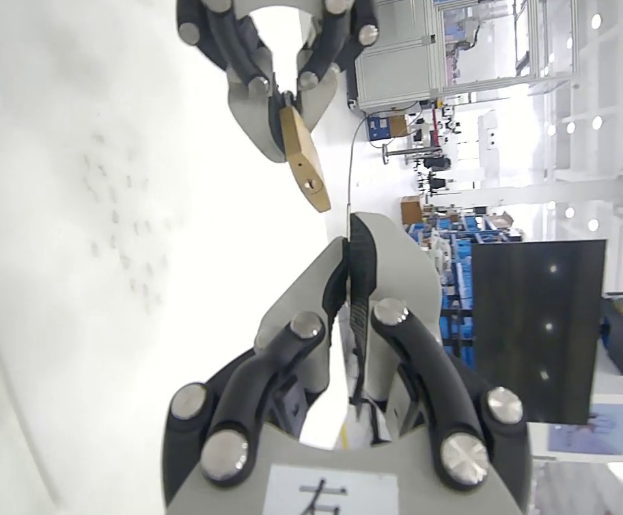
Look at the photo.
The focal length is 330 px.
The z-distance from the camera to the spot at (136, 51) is 22.4cm.
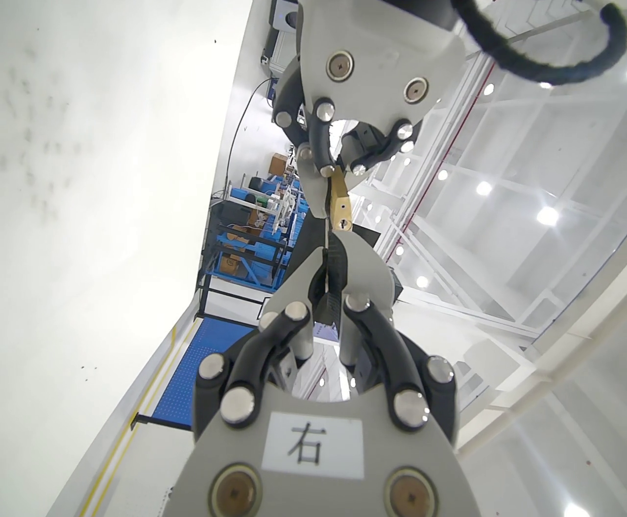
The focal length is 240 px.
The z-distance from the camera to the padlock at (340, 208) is 14.5cm.
